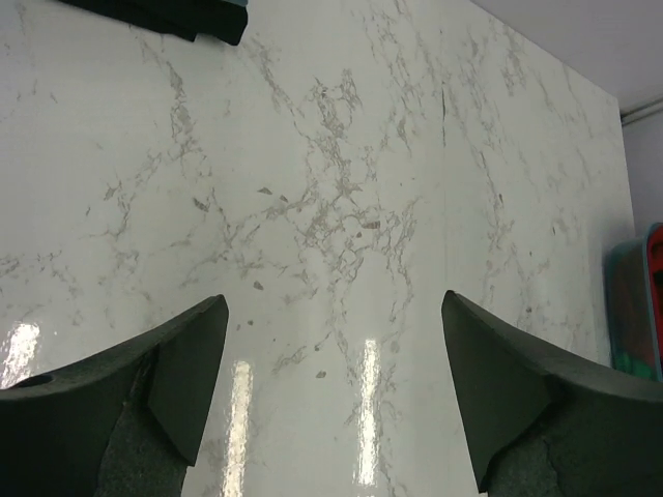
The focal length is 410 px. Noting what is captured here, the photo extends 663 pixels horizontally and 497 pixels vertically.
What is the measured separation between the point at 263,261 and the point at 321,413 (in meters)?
0.153

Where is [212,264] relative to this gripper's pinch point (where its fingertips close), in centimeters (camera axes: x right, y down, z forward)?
(-10.6, -0.6, 20.3)

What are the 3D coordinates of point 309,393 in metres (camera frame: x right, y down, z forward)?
(-0.026, 0.134, 0.377)

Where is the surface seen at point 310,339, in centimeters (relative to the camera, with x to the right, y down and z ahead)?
(-2.6, 8.5, 38.7)

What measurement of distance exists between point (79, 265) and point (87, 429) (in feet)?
0.915

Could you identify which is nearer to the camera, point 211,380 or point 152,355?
point 152,355

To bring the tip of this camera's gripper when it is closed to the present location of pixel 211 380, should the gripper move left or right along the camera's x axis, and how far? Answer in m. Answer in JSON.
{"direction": "left", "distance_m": 0.038}

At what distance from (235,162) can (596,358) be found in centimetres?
62.1

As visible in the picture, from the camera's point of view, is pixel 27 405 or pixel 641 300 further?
pixel 641 300

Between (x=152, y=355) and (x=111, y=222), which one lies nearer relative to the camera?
(x=152, y=355)

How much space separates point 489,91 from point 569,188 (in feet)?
0.732

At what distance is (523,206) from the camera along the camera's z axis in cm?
60.5

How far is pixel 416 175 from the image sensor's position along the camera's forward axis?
1.636 ft

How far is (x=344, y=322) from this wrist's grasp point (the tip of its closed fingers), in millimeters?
267

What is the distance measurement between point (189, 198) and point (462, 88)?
1.394 ft

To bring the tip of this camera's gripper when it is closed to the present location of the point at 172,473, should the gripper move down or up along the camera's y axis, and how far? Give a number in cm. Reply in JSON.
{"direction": "down", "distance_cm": 3.7}

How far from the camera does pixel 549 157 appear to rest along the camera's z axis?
667mm

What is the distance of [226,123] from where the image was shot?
15.00 inches

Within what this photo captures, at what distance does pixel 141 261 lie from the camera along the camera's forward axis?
0.323 meters

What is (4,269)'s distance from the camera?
27.7cm

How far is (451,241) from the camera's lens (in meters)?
0.509

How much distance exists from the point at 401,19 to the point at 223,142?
324 millimetres

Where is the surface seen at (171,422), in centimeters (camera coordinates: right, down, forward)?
(-4.1, 4.2, 9.9)

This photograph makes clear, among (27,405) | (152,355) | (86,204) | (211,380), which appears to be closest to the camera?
(27,405)

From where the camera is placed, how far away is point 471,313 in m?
0.115

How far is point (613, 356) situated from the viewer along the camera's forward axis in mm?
658

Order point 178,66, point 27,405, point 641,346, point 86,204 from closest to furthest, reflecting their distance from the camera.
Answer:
point 27,405
point 86,204
point 178,66
point 641,346
